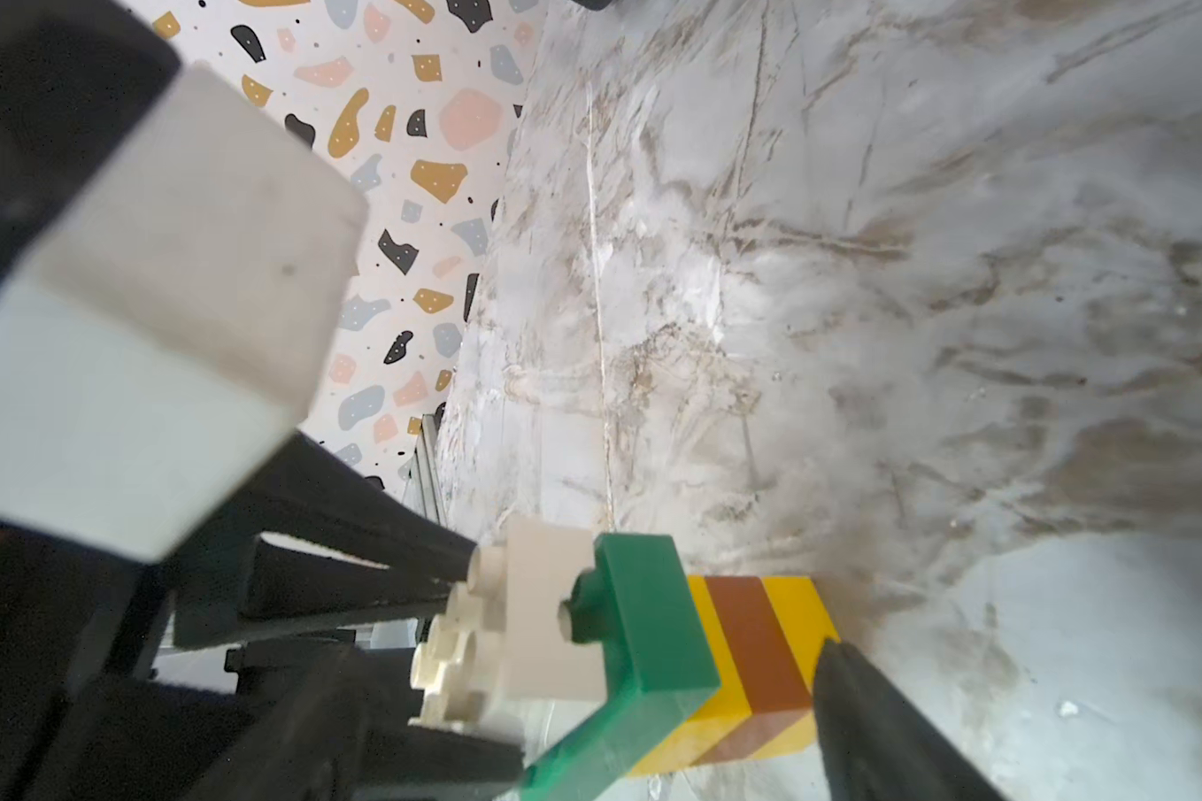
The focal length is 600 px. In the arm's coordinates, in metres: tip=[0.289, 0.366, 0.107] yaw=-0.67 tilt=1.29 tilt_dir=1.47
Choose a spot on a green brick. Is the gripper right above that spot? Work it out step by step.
Green brick: at (639, 662)
Going straight down, the gripper lands at: (956, 677)
Offset right in the image ≈ -0.013 m
Offset up in the image ≈ 0.002 m
Image right, in the arm's axes = (cos(yaw), sin(yaw)) = (cos(-0.67), sin(-0.67)) = (0.784, -0.621)
Image up, in the arm's axes = (-sin(yaw), cos(yaw)) = (0.621, 0.784)
Move = offset right × image right + offset up × image up = -0.013 × (0.784, -0.621) + 0.002 × (0.621, 0.784) = (-0.009, 0.010) m
New position = tip + move = (0.289, 0.366) + (-0.009, 0.010) = (0.280, 0.376) m
Distance to move = √((-0.009)² + 0.010²) = 0.013 m
Lined up (within 0.02 m)? 0.013 < 0.02, so yes
